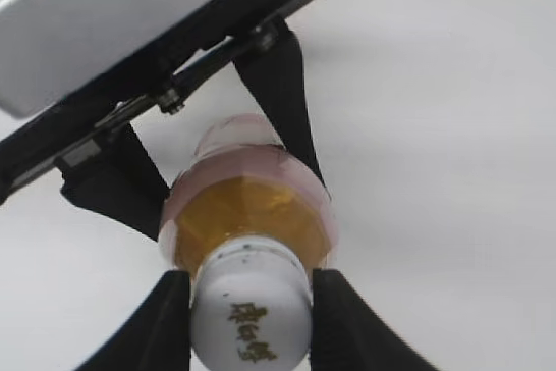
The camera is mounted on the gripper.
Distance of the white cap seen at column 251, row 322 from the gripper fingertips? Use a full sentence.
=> The distance separating the white cap seen at column 251, row 322 from the fingertips is 1.2 centimeters.
